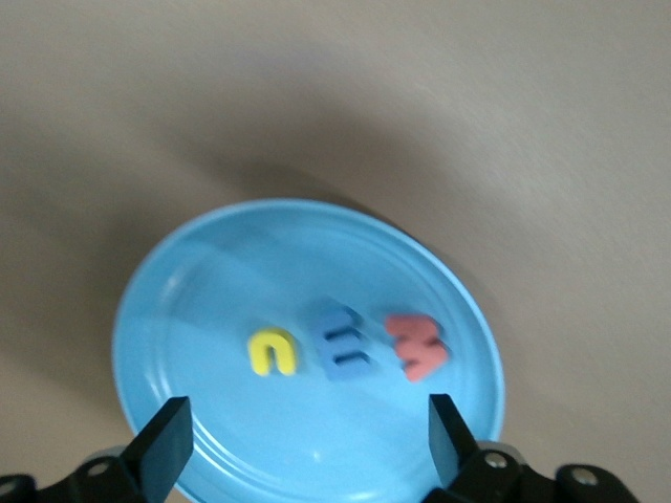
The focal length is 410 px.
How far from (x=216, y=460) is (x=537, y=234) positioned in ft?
0.69

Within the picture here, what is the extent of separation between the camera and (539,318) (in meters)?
0.20

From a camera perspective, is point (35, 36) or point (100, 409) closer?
point (35, 36)

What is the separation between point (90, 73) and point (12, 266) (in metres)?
0.12

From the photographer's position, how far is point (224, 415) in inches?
8.97

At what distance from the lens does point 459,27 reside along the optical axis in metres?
0.17

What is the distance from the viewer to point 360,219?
17.5 cm

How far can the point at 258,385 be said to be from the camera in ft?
0.72

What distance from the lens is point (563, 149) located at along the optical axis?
0.17m

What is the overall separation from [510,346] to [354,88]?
14.4 centimetres

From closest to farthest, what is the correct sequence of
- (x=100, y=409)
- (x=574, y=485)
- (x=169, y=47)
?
(x=574, y=485) < (x=169, y=47) < (x=100, y=409)

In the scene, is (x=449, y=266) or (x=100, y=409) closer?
(x=449, y=266)

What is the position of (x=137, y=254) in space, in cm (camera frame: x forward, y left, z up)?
(21.8, 10.8, -0.1)

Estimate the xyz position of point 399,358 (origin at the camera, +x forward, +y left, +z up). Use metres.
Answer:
(0.203, -0.031, -0.053)

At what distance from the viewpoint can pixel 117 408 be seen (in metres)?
0.25

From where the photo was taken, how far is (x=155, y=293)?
0.672 feet

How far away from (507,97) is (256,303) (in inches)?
5.97
